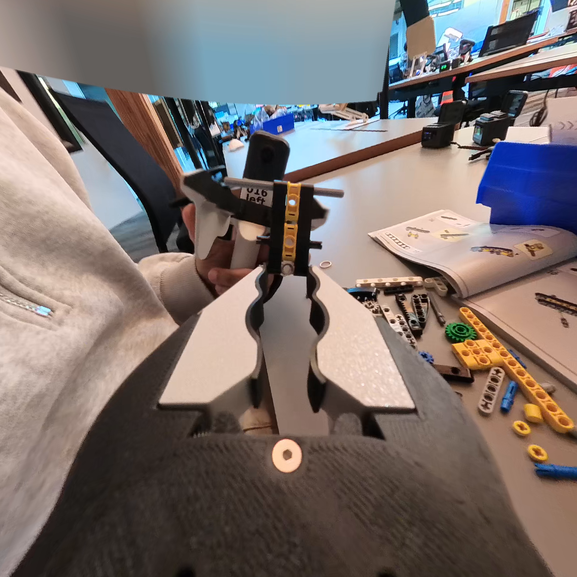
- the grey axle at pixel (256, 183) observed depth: 14.1 centimeters.
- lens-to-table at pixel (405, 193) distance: 46.8 centimeters.
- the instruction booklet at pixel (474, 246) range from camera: 26.4 centimeters.
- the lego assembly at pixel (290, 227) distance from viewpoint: 14.0 centimeters.
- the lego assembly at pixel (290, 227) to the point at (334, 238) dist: 27.3 centimeters.
